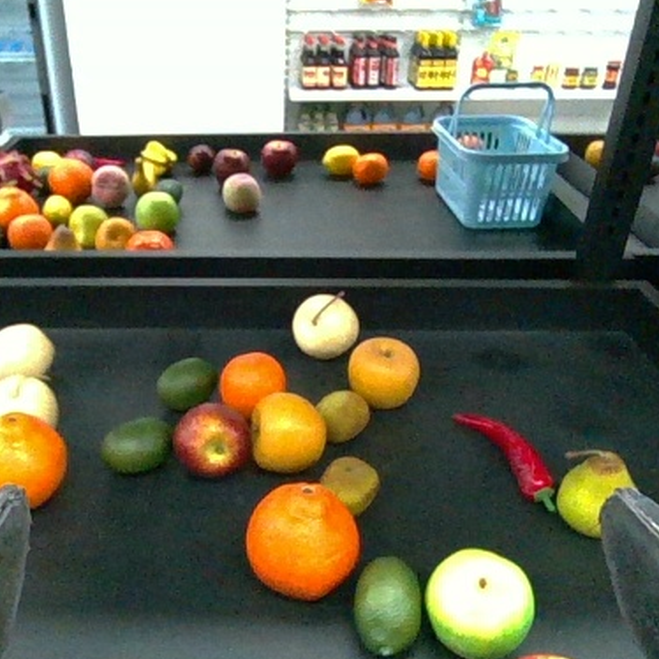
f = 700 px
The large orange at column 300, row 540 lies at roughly 58.4 cm from the camera.
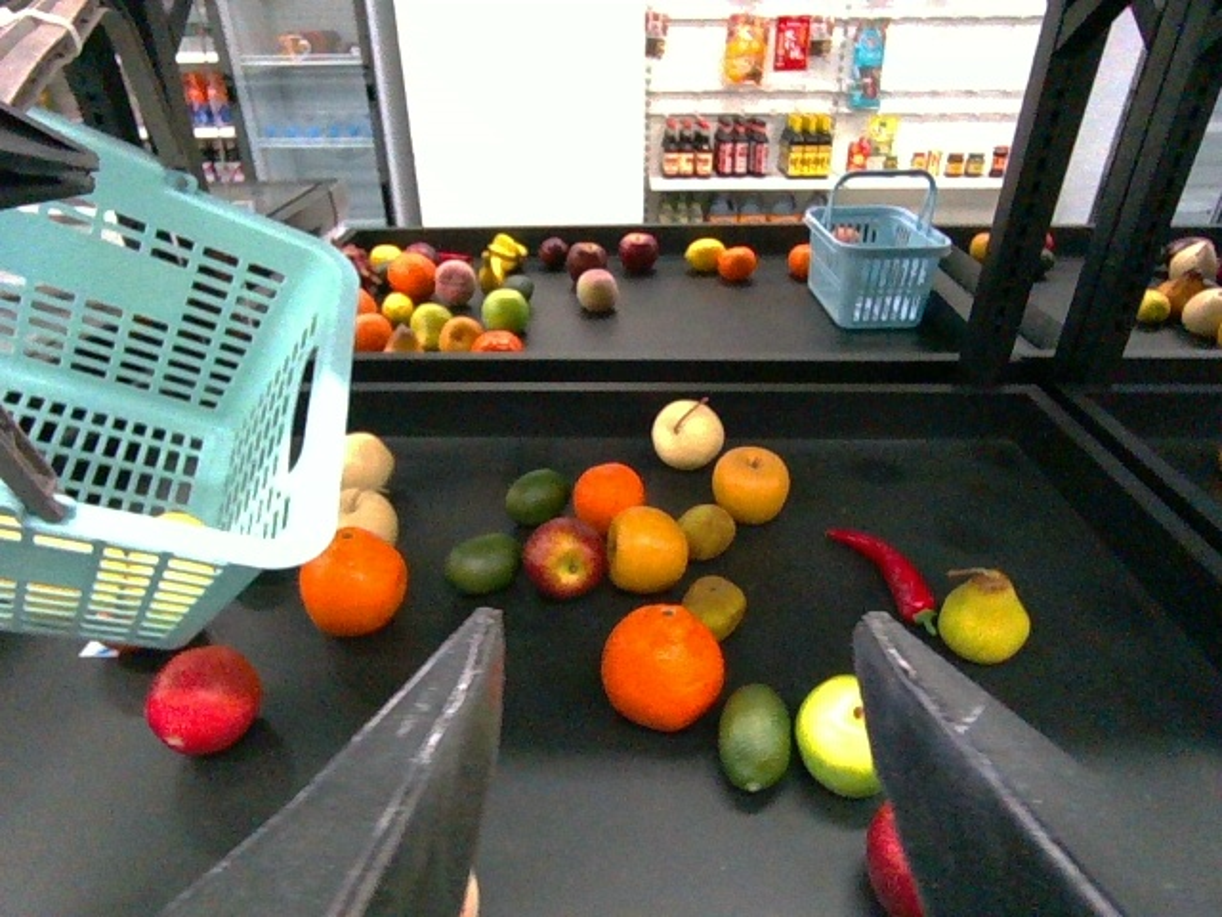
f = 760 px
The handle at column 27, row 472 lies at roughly 31.8 cm from the camera.
